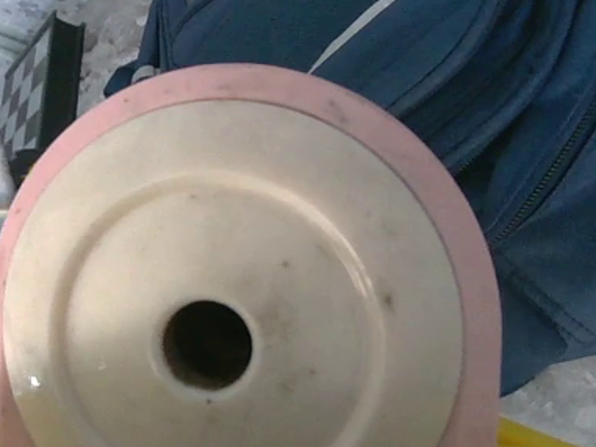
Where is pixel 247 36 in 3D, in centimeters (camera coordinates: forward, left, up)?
(34.8, 2.9, 10.7)

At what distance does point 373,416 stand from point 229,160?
0.094 ft

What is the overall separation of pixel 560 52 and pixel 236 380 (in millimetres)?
190

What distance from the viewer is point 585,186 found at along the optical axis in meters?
0.219

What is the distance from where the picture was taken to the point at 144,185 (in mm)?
61

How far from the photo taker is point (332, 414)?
0.060 m

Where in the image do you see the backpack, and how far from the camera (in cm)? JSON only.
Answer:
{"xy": [502, 74], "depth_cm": 22.0}

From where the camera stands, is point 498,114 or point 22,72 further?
point 22,72

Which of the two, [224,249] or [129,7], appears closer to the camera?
[224,249]

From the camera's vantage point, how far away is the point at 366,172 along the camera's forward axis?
0.205 ft

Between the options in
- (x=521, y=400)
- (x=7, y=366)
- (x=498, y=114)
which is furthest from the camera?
(x=521, y=400)

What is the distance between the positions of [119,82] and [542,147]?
1.380 feet

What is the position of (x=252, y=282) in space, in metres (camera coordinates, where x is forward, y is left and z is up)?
(0.061, 0.005, -0.006)

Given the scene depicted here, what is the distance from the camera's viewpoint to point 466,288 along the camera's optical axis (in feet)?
0.208

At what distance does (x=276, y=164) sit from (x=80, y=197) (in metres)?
0.020

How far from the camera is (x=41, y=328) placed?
0.060 m

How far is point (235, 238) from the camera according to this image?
0.201 feet

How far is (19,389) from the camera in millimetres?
60
